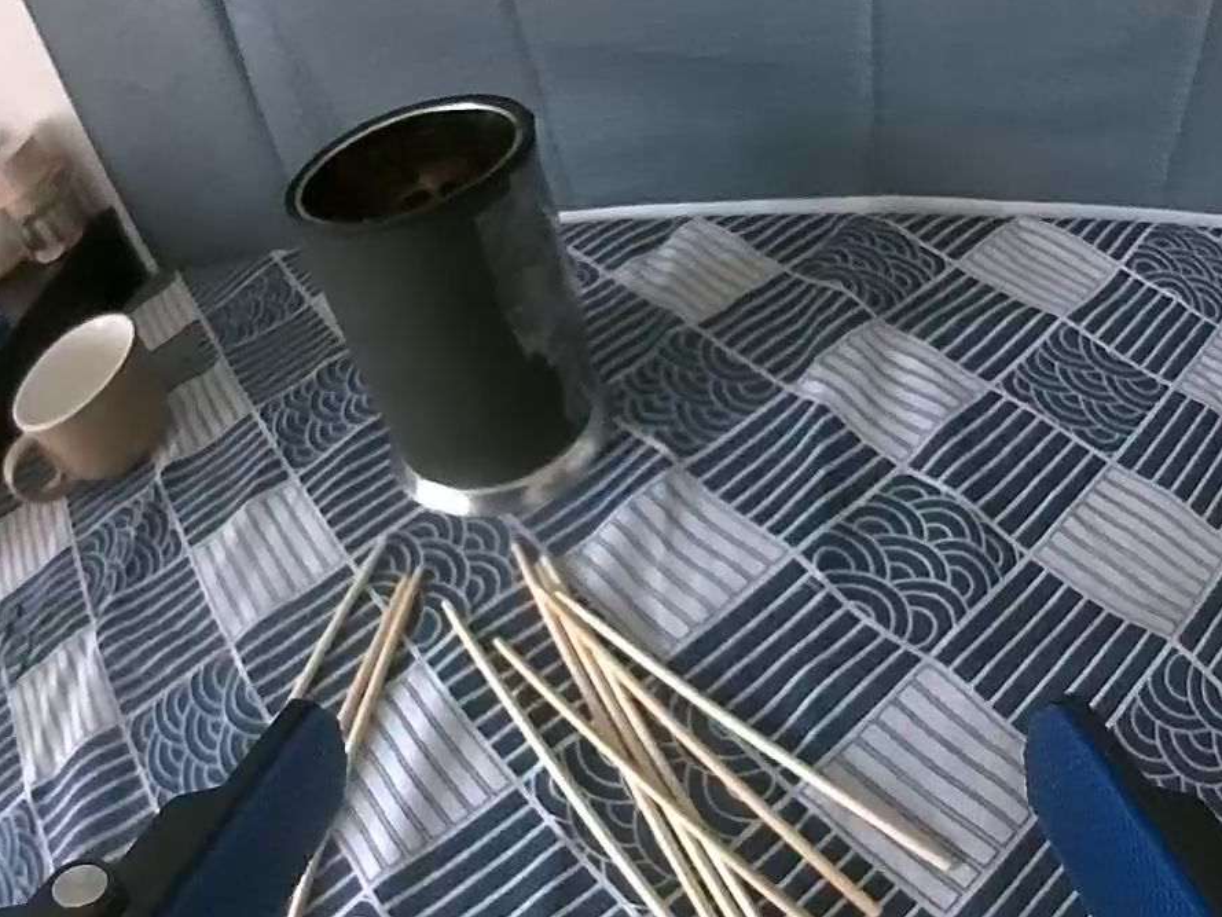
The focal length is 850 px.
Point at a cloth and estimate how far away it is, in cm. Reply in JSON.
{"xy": [924, 476], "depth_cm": 38.7}
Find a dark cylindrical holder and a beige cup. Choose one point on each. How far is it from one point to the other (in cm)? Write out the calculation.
Dark cylindrical holder: at (419, 215), depth ≈ 29.1 cm
Beige cup: at (92, 414), depth ≈ 41.5 cm
Offset across the image ≈ 25.8 cm
Depth offset = 41.5 - 29.1 = 12.4 cm
Distance = sqrt(offset across the image^2 + depth offset^2) = sqrt(25.8^2 + 12.4^2) = 28.6 cm
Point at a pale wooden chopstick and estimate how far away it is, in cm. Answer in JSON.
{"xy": [924, 848], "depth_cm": 27.3}
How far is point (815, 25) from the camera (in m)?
0.435
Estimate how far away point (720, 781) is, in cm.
30.6
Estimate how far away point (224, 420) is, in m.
0.483
